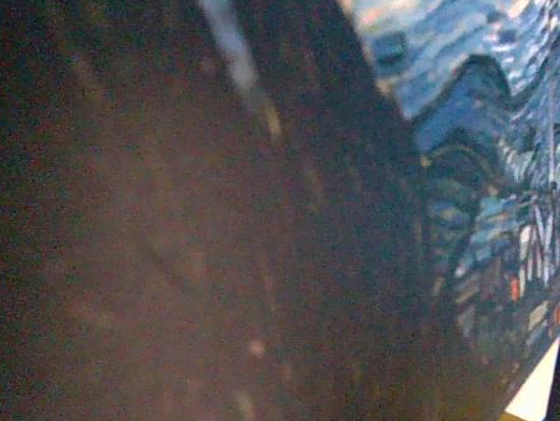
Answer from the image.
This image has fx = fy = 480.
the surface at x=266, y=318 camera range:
4.3 cm
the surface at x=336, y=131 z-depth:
4.7 cm
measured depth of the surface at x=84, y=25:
3.3 cm
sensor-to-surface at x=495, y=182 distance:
6.7 cm
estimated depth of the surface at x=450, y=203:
6.0 cm
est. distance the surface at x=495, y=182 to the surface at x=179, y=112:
4.9 cm
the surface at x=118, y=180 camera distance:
3.5 cm
